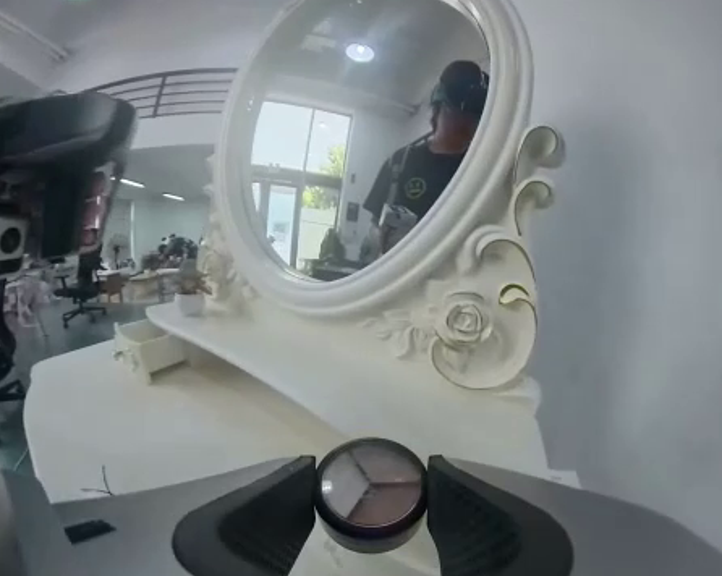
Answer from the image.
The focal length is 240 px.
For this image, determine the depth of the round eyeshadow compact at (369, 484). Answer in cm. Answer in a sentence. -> Measured from the camera, the round eyeshadow compact at (369, 484) is 8cm away.
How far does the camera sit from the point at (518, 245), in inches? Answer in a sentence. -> The point at (518, 245) sits 9in from the camera.
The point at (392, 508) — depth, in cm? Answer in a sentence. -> From the viewpoint of this photo, the point at (392, 508) is 7cm away.
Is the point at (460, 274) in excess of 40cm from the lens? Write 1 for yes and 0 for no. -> 0
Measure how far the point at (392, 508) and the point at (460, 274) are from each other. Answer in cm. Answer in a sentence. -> distance from the point at (392, 508) to the point at (460, 274) is roughly 23cm
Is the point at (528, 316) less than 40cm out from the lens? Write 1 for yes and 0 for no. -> 1
